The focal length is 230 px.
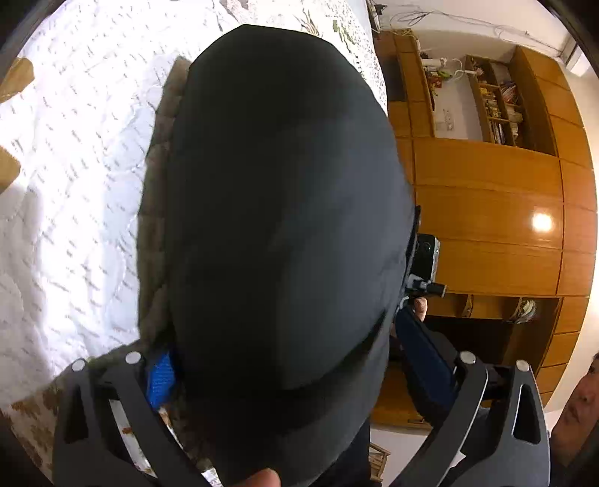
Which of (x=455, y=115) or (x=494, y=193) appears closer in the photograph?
(x=494, y=193)

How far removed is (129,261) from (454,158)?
73.41 inches

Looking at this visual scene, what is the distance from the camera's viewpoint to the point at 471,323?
171.5cm

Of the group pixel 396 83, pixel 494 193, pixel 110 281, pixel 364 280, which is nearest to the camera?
pixel 110 281

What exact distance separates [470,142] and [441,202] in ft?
1.829

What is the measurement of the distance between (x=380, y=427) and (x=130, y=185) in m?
2.563

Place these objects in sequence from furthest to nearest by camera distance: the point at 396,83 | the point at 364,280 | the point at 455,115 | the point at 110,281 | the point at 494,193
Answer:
the point at 455,115
the point at 396,83
the point at 494,193
the point at 364,280
the point at 110,281

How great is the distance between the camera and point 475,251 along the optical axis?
1.323 meters

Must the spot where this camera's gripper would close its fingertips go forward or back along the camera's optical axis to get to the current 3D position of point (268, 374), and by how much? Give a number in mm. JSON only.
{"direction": "back", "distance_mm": 63}

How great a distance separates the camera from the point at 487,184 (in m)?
1.224

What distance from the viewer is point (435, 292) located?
32.2cm

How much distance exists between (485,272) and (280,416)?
1.841 metres

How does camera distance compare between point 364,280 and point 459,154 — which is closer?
point 364,280

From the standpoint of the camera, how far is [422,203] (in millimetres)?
1499

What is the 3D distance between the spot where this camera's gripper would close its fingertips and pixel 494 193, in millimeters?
1833

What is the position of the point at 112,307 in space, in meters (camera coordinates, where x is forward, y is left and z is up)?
(0.060, 0.068, -0.022)

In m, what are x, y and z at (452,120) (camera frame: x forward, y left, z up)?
(1.733, -1.578, 1.301)

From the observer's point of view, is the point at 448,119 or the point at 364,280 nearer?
the point at 364,280

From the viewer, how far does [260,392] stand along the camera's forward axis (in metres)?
0.069

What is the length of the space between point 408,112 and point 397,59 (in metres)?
0.596

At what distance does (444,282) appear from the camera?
145.6cm

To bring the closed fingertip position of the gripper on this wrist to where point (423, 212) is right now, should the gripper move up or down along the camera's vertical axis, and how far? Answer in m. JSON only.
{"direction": "up", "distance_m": 0.280}

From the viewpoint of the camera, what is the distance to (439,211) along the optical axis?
144.2cm

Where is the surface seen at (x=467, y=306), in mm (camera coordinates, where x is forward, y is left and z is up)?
(1417, -1312, -470)

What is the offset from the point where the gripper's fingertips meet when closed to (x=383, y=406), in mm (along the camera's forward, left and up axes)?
(1556, -792, -1476)

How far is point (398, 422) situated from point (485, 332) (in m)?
1.243

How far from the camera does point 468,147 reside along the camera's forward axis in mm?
1260
